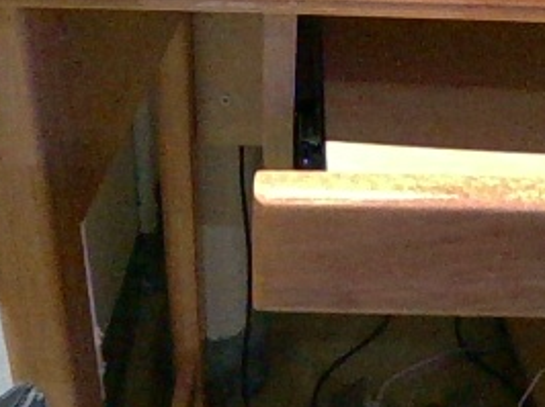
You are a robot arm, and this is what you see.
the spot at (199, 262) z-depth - 102.6 cm
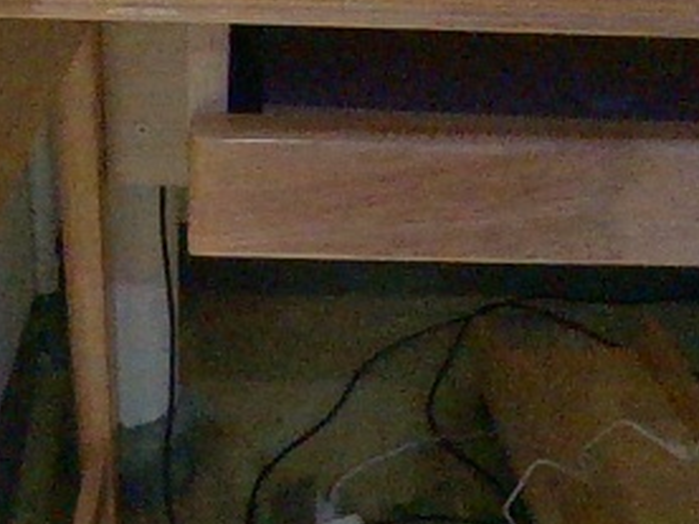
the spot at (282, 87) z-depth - 36.6 cm
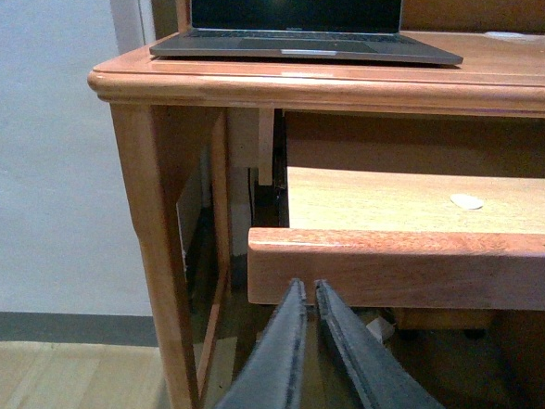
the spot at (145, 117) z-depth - 32.2 cm
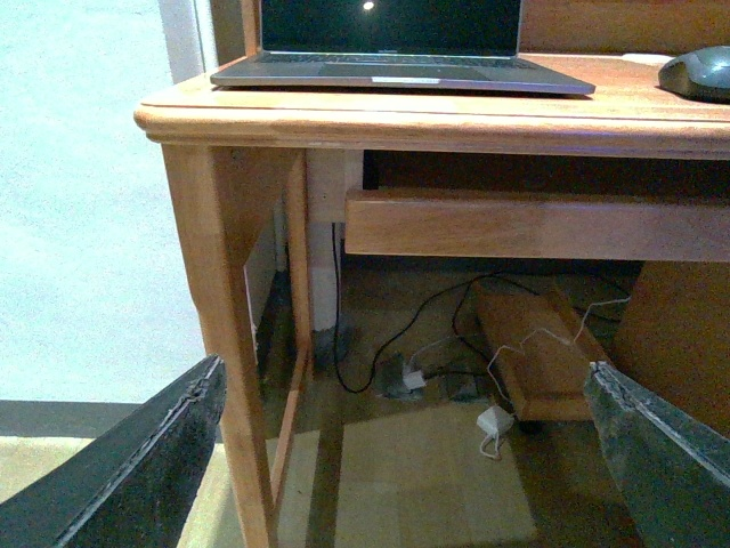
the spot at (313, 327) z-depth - 110.7 cm
